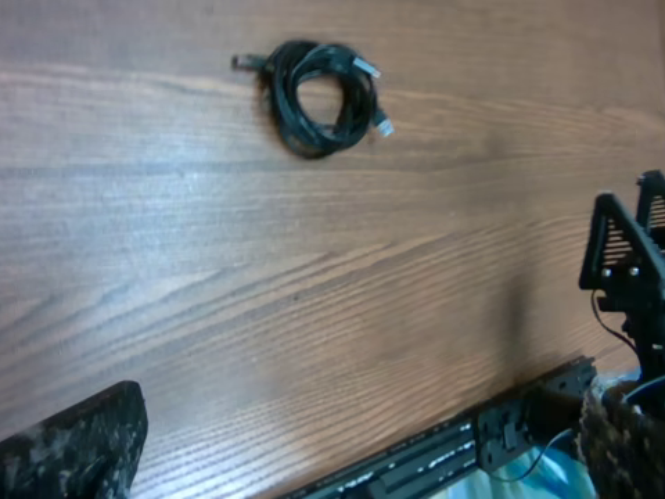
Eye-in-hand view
**Question:** Please tell me the depth of the spot at [374, 60] as seen from the camera.
**Answer:** That's 18.8 inches.

**Question:** Tell me the distance between the camera and the spot at [317, 201].
**Answer:** Approximately 17.1 inches.

**Question:** Let me know the depth of the spot at [83, 198].
**Answer:** The spot at [83, 198] sits about 13.5 inches away.

**Question:** depth of the spot at [183, 35]
**Answer:** Depth: 15.2 inches.

